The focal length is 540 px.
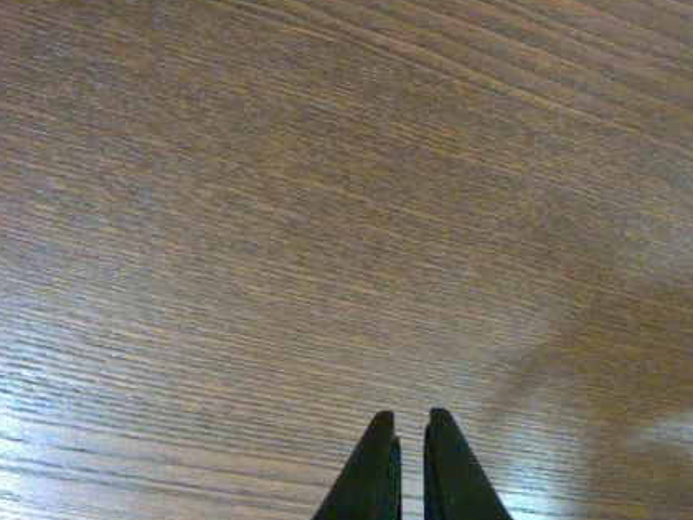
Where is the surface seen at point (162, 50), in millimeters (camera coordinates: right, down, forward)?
(-55, -63, 168)

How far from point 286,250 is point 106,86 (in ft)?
0.237

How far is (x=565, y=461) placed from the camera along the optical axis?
0.634ft

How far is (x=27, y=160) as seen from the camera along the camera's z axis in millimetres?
175

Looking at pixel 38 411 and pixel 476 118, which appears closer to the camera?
pixel 476 118

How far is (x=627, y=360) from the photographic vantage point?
7.27 inches

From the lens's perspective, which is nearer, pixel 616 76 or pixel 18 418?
pixel 616 76

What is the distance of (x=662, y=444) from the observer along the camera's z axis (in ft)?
0.628

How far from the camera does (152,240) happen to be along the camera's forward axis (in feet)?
0.588

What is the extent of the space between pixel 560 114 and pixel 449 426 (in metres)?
0.124

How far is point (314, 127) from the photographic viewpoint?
6.72 inches

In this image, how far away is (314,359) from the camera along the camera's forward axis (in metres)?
0.186

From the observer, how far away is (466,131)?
0.170 meters

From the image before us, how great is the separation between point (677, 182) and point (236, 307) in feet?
0.512

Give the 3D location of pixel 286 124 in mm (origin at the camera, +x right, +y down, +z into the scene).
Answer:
(-18, -42, 171)

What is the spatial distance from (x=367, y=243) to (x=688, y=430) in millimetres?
143

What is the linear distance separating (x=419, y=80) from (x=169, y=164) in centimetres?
8.3

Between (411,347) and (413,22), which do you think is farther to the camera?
(411,347)

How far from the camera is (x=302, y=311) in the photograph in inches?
7.20

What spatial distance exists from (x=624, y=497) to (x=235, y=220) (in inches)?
7.01

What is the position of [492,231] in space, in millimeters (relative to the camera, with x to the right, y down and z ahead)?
(49, -9, 176)
